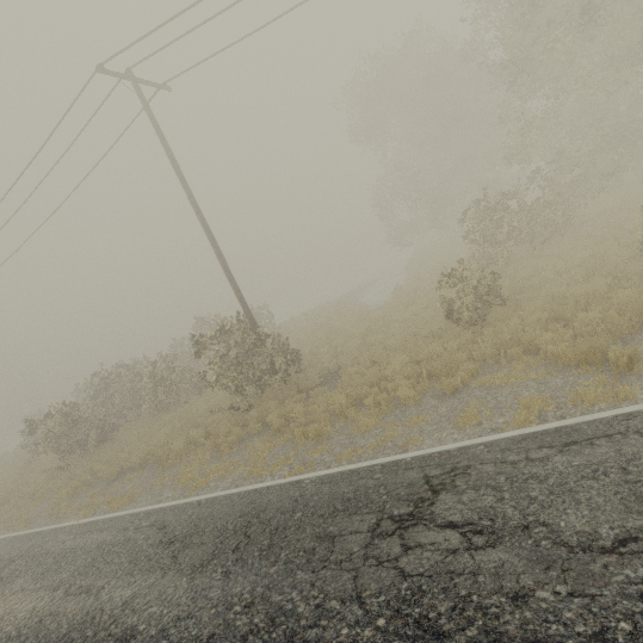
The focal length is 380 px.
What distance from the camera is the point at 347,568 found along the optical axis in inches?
196

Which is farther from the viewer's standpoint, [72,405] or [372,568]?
[72,405]

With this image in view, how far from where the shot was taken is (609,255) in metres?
12.0

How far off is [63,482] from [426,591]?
17405 mm

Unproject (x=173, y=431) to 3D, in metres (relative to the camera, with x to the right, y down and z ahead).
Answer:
(-5.69, 4.26, 14.69)

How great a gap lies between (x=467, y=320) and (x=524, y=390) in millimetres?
4311

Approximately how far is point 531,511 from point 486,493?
2.21ft

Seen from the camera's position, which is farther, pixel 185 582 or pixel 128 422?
pixel 128 422

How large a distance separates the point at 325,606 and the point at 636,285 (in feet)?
30.6

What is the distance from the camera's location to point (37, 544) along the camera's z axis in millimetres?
10699

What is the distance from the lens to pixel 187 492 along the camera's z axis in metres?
9.98

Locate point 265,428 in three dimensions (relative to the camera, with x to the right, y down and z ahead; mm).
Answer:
(-1734, 3365, 11839)

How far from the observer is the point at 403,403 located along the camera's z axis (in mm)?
9259

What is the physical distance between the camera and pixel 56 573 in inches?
335

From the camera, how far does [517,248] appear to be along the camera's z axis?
18444 mm

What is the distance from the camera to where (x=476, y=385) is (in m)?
8.50

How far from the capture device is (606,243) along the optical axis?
1329 centimetres

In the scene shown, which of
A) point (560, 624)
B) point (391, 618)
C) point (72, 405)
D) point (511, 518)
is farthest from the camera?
point (72, 405)

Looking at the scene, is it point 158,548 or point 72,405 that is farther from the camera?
point 72,405

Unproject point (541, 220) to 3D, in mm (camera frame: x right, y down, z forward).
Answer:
(9896, -4536, 17186)

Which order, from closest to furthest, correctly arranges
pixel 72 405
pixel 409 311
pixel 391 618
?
pixel 391 618 → pixel 409 311 → pixel 72 405
